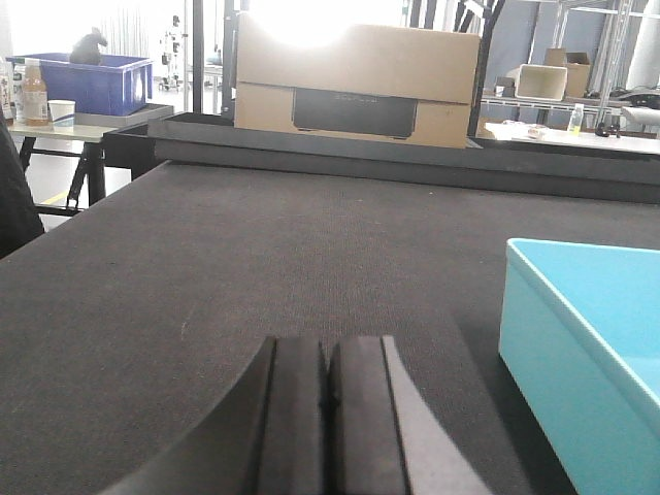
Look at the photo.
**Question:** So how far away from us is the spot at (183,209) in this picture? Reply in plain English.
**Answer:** The camera sees the spot at (183,209) at a depth of 734 millimetres.

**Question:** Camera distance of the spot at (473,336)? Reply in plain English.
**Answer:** In camera coordinates, the spot at (473,336) has a depth of 461 millimetres.

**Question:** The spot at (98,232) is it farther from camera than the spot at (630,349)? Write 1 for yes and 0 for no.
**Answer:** 1

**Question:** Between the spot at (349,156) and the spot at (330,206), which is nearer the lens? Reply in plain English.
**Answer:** Looking at the spot at (330,206) and the spot at (349,156), the camera sits closer to the spot at (330,206).

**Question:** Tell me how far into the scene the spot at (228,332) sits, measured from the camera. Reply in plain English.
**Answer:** From the look of it, the spot at (228,332) is 436 millimetres from the camera.

